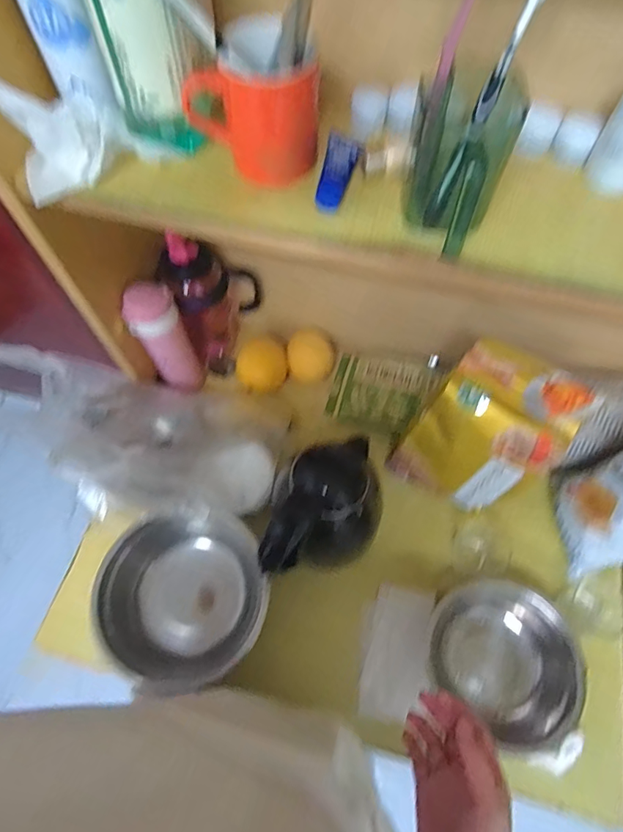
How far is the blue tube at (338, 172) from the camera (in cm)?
42.1
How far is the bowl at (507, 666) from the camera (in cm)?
62.6
